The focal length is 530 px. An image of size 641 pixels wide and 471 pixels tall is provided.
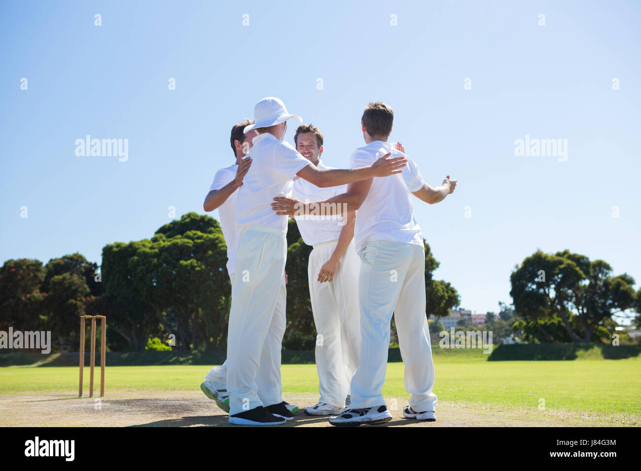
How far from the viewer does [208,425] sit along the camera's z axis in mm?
5012

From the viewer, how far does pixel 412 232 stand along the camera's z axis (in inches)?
215

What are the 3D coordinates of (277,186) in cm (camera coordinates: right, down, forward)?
(-44, -49, 543)

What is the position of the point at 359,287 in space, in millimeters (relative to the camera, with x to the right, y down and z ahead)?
(394, 530, 5430)

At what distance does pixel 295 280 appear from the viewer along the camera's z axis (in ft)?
154

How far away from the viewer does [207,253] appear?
4762 centimetres

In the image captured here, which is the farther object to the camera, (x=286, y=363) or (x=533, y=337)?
(x=533, y=337)

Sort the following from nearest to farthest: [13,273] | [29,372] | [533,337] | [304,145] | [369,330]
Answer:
[369,330] → [304,145] → [29,372] → [13,273] → [533,337]

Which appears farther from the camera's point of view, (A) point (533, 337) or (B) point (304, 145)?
(A) point (533, 337)

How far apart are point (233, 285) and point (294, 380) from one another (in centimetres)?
1130

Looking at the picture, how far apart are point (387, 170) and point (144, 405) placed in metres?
4.94

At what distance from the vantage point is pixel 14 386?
14086mm

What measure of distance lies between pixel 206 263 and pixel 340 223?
42.1m

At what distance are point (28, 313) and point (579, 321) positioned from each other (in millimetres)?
58457

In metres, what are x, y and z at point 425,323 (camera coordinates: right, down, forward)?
(1.11, 0.93, 5.62)

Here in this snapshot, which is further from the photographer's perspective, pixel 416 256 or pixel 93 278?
pixel 93 278

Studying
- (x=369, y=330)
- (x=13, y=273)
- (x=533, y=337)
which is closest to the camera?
(x=369, y=330)

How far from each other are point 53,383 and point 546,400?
1432 centimetres

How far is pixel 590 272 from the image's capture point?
200 ft

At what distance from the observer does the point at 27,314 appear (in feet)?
162

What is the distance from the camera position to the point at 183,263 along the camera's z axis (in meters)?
46.4

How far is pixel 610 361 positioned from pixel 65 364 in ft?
132

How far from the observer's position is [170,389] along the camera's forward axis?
11.7 meters
